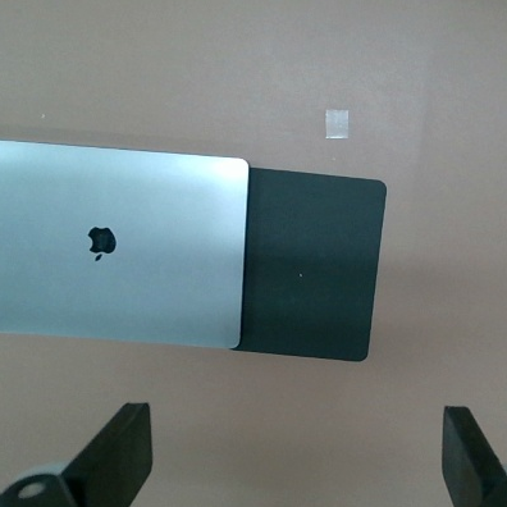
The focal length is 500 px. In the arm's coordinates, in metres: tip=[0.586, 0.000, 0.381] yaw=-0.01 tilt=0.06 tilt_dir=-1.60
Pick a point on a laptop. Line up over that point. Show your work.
Laptop: pixel (105, 243)
Where the gripper would land: (320, 232)
Error right in the picture ≈ -0.231 m
Error up in the picture ≈ -0.005 m
Picture right, in the arm's axes = (cos(yaw), sin(yaw)) = (cos(-0.01), sin(-0.01)) = (1.000, -0.010)
Picture up, in the arm's axes = (-sin(yaw), cos(yaw)) = (0.010, 1.000)
Move = error right × picture right + error up × picture up = -0.231 × (1.000, -0.010) + (-0.005) × (0.010, 1.000) = (-0.231, -0.003) m
Target = tip + move = (0.586, 0.000) + (-0.231, -0.003) = (0.355, -0.003) m
Length of the move = √((-0.231)² + (-0.003)²) = 0.231 m
Lined up before the move (within 0.02 m)? 0.231 ≥ 0.02, so no
